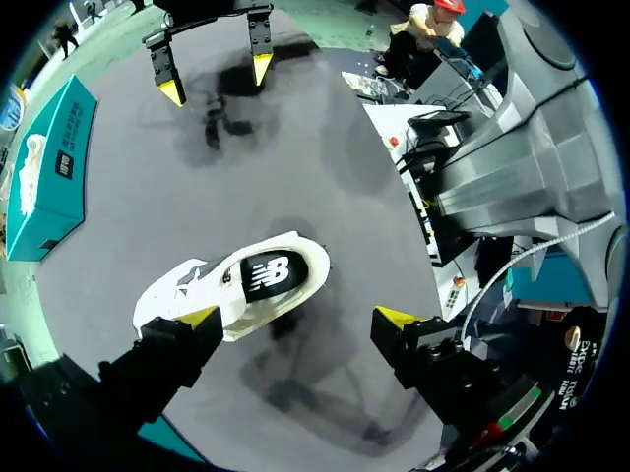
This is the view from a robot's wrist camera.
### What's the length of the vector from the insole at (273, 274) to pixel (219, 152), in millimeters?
The Euclidean distance from the insole at (273, 274) to pixel (219, 152) measures 210 millimeters.

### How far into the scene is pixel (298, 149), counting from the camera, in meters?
Measured from the camera, pixel (298, 149) is 0.317 meters away.

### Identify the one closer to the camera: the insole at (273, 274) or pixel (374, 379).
Depth-wise, of the insole at (273, 274) and pixel (374, 379), the nearer is the insole at (273, 274).

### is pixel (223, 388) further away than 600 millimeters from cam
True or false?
False

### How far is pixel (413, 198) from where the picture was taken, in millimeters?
Seen from the camera, pixel (413, 198) lies at a depth of 611 millimeters.

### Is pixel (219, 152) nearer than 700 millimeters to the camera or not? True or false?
True

